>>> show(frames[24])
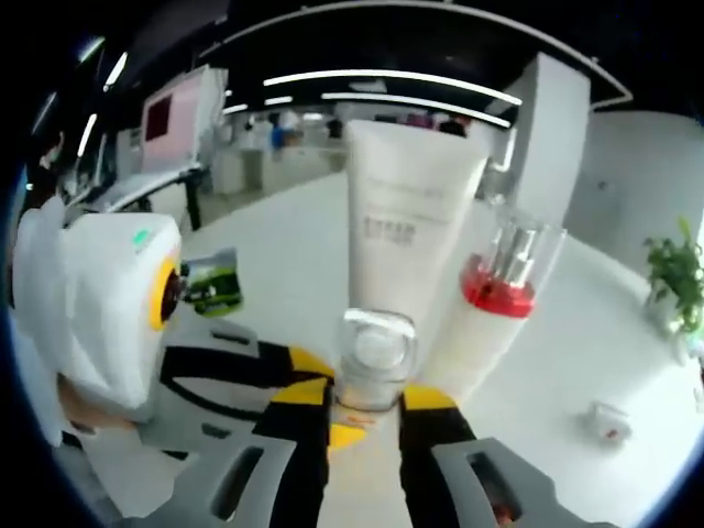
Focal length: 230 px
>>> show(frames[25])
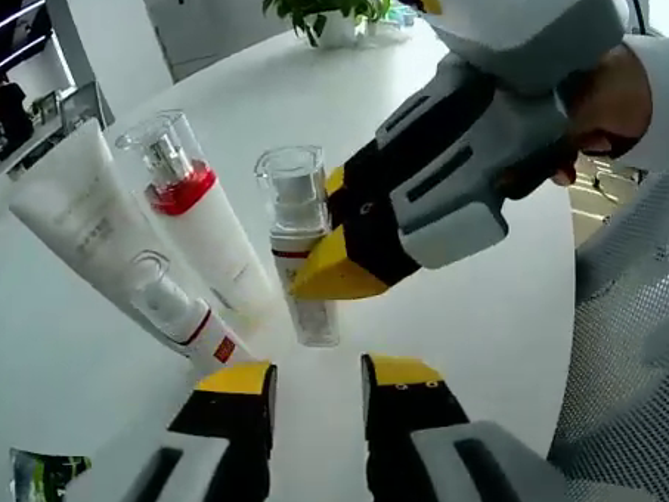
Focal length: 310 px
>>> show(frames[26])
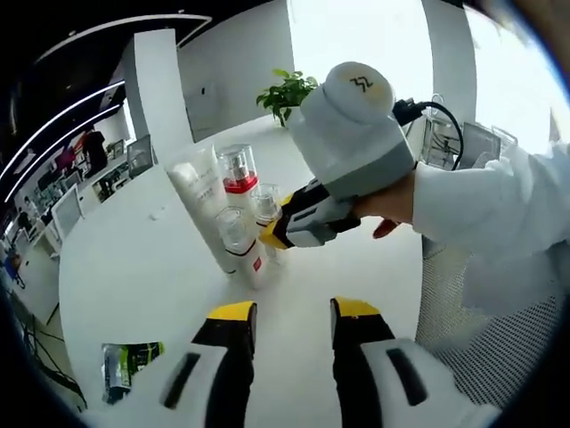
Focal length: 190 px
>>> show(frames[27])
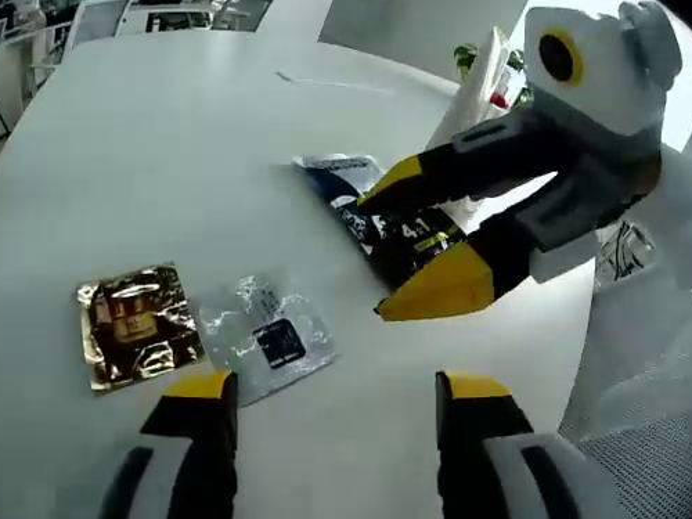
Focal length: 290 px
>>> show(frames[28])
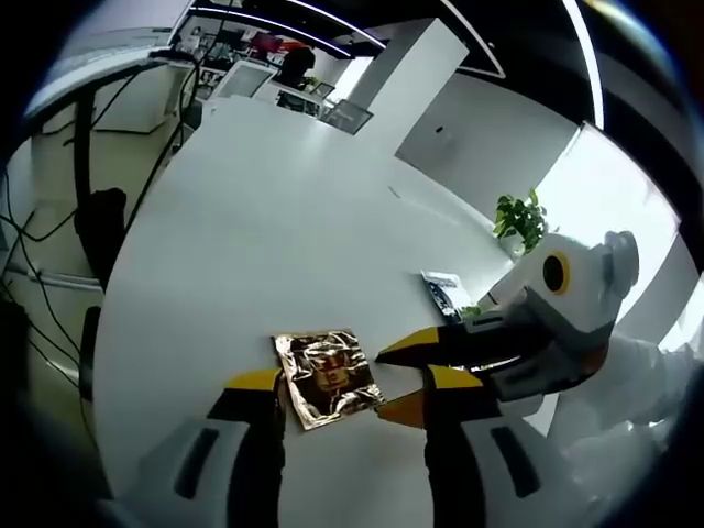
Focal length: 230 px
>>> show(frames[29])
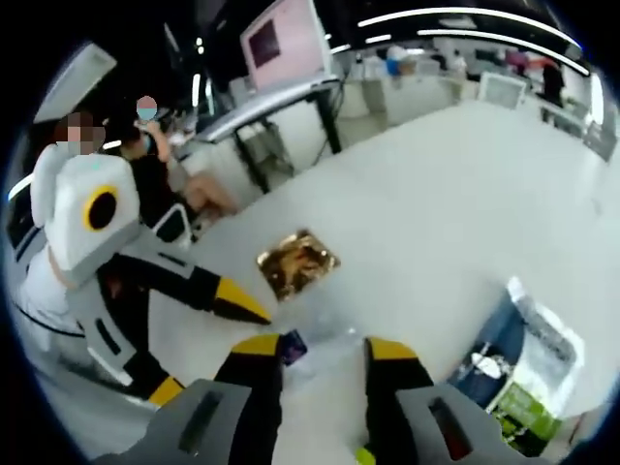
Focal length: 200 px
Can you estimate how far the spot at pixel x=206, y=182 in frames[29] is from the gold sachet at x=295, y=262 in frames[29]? 1.37 meters
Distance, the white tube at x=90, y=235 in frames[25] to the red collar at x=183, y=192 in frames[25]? 0.06 meters
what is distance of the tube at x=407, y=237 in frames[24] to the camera 0.10 meters
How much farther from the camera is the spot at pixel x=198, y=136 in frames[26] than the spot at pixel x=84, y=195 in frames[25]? 3.05 meters
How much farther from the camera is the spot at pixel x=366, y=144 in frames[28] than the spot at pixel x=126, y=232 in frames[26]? 0.55 meters
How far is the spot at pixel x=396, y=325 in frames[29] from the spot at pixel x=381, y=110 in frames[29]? 3.23 meters
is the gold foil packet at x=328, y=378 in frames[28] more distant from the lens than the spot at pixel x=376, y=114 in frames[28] No
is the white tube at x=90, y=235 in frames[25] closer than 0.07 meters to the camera No
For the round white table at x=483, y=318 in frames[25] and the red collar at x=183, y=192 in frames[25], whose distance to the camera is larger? The round white table
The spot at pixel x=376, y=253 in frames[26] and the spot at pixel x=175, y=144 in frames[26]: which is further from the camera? The spot at pixel x=175, y=144 in frames[26]
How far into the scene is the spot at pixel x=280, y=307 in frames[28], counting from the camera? 0.16 meters
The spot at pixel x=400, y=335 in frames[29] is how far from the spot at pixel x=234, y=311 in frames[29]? 0.12 meters
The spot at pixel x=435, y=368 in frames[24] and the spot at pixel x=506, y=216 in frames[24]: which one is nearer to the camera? The spot at pixel x=506, y=216 in frames[24]
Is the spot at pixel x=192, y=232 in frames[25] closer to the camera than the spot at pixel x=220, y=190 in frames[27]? Yes
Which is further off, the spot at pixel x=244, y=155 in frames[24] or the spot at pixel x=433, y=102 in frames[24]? The spot at pixel x=433, y=102 in frames[24]
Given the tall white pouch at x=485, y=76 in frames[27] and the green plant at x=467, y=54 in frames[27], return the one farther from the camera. The green plant
